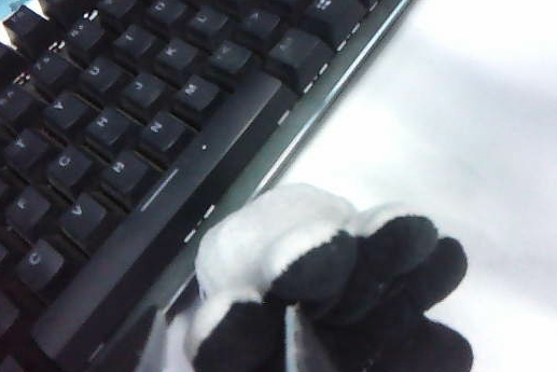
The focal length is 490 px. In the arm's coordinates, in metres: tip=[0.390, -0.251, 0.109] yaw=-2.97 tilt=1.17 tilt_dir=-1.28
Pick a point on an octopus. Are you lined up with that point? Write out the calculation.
Octopus: pixel (328, 291)
Going straight down, the gripper lands at: (248, 336)
Gap right in the picture ≈ 0.017 m
Gap up in the picture ≈ 0.010 m
Picture right, in the arm's axes = (cos(yaw), sin(yaw)) = (cos(-2.97), sin(-2.97)) = (-0.985, -0.171)
Picture up, in the arm's axes = (-sin(yaw), cos(yaw)) = (0.171, -0.985)
Move = gap right · picture right + gap up · picture up = 0.017 · (-0.985, -0.171) + 0.010 · (0.171, -0.985) = (-0.015, -0.013) m
Target = tip + move = (0.390, -0.251) + (-0.015, -0.013) = (0.375, -0.264) m
Distance to move = √((-0.015)² + (-0.013)²) = 0.01985 m
Lined up (within 0.02 m)? 0.01985 < 0.02, so yes
